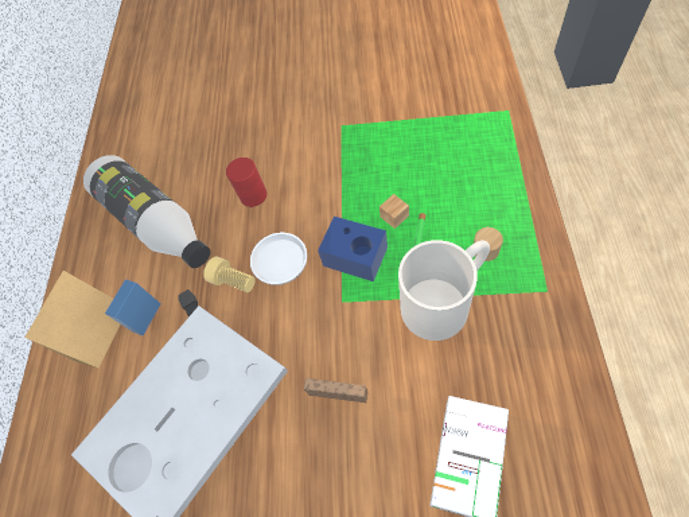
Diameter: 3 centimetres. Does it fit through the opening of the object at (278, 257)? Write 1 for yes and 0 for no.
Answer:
1
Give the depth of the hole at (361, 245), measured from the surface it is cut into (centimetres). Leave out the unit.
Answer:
2
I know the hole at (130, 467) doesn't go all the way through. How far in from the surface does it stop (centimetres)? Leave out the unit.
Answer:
1
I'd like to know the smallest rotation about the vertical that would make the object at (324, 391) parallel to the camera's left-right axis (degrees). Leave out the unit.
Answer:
9
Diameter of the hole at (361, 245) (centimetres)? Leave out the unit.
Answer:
2
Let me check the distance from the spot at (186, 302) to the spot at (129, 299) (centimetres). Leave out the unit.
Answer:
6
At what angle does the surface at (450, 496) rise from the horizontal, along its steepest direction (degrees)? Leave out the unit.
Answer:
0
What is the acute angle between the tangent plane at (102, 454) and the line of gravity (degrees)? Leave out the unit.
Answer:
90
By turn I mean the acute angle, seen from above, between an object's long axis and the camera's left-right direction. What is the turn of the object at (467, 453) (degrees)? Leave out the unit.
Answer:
75
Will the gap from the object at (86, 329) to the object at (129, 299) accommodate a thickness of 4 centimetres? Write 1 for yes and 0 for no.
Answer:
0
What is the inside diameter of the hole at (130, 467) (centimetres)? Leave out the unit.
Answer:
4
